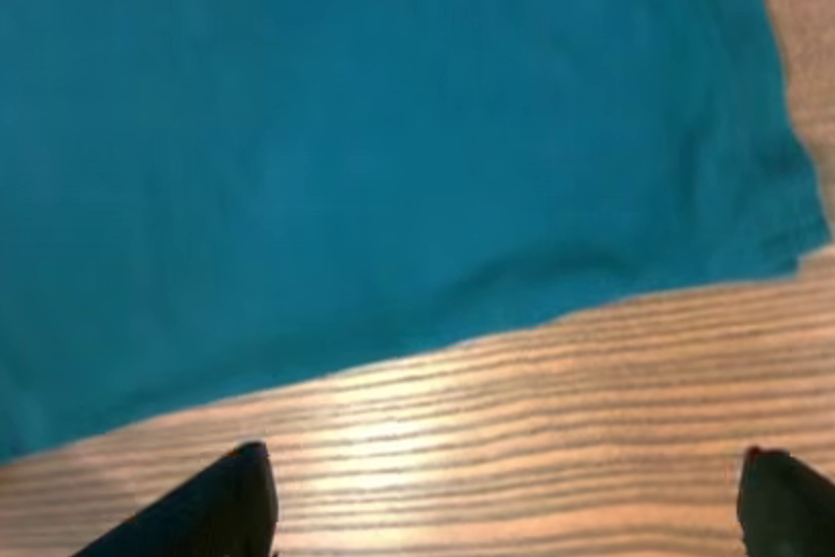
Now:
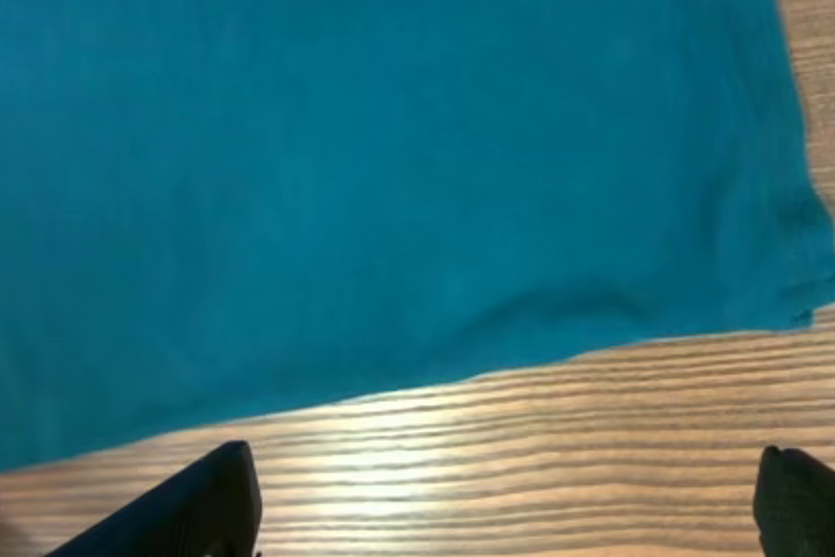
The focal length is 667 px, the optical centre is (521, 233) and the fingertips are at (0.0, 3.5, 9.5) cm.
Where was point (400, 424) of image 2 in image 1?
[389, 396]
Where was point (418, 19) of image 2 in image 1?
out of view
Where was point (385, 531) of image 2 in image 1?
[381, 503]
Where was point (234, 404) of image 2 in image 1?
[220, 384]
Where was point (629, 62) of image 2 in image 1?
[601, 14]
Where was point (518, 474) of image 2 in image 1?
[510, 439]
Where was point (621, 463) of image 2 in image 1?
[612, 424]
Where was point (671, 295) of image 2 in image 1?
[653, 251]
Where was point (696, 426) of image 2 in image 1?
[686, 383]
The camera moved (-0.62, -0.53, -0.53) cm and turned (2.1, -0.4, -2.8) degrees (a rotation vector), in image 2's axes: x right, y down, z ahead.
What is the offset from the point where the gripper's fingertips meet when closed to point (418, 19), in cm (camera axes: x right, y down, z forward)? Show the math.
In image 1: out of view, so can't triangulate
Depth by eye ≈ 24.4 cm
Right of the camera = (x - centre x) * depth / focal length = (418 - 521) * 24.4 / 667 = -3.8 cm
Down from the camera = (y - centre y) * depth / focal length = (19 - 233) * 24.4 / 667 = -7.8 cm
Offset = (right, down, depth) - fingertips = (-3.8, -7.8, 24.4) - (0.0, 3.5, 9.5) = (-3.8, -11.3, 14.9) cm
Between the fingers? no
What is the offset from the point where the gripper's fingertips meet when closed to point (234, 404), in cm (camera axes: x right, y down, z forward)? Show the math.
In image 1: (220, 384)
Lens distortion: small
Without the rotation = (220, 384) rotated by (-2.1, 0.4, 2.8) degrees = (215, 394)
Shift in x = 215 - 234 = -19 px
Pixels from centre = 215 - 521 = -306 px
Depth = (focal length * move right - pixels from centre * move ahead) / shift = (667 * (-0.62) - (-306) * (-0.53)) / (-19) = (-413.54 - 162.18) / (-19) = -575.72 / (-19) = 30.3 cm
Right of the camera ≈ -13.2 cm
Down from the camera ≈ 7.9 cm
Offset = (right, down, depth) - fingertips = (-13.2, 7.9, 30.3) - (0.0, 3.5, 9.5) = (-13.2, 4.4, 20.8) cm
Between the fingers? no
